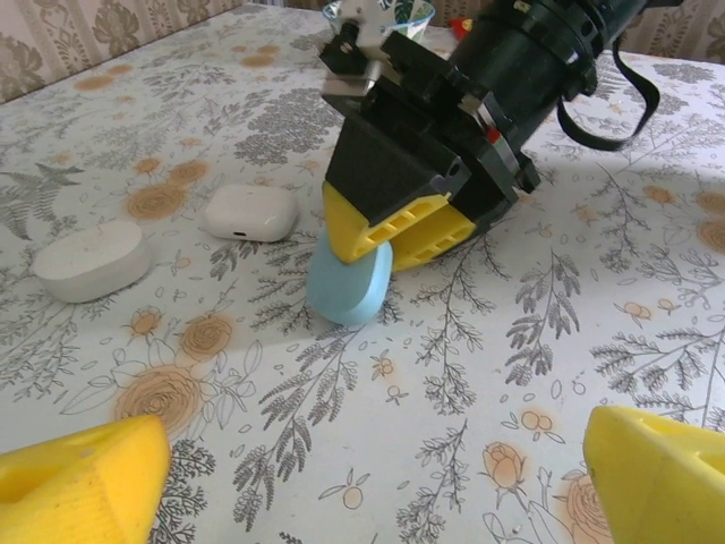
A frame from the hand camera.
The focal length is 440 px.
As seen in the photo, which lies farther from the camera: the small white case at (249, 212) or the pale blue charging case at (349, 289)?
small white case
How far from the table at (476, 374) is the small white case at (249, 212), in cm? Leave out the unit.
17.0
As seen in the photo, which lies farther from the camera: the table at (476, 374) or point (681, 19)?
point (681, 19)
